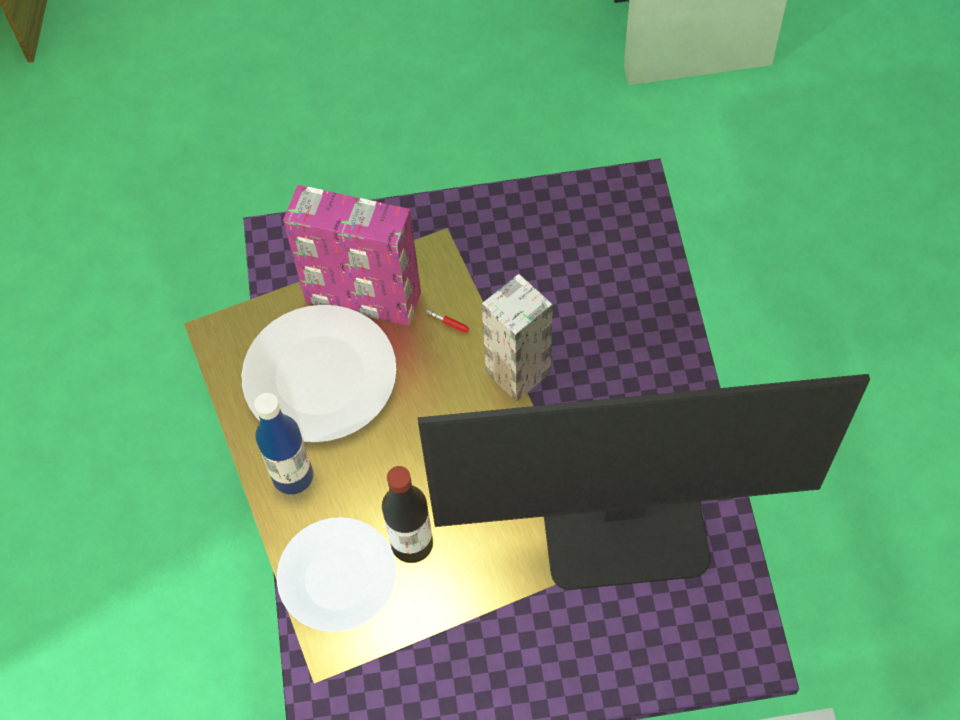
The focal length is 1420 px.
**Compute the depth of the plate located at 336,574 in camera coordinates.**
1.95m

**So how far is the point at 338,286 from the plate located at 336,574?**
0.43m

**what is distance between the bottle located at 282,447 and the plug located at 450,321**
0.37m

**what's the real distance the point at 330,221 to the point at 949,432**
1.40m

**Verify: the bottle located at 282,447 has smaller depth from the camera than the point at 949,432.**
yes

